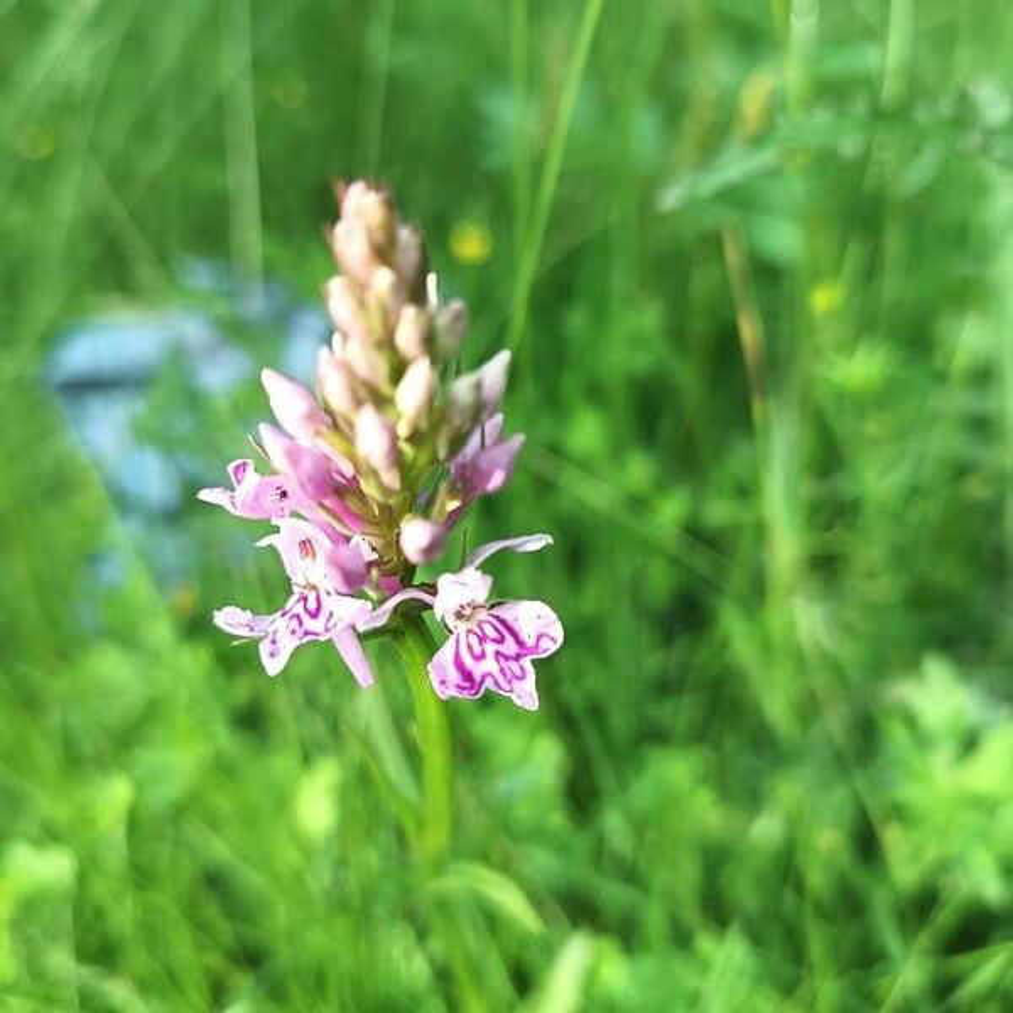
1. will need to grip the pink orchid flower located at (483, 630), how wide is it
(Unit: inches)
0.6 inches
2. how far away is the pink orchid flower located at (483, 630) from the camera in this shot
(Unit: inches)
8.6 inches
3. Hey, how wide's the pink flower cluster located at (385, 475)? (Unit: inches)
1.2 inches
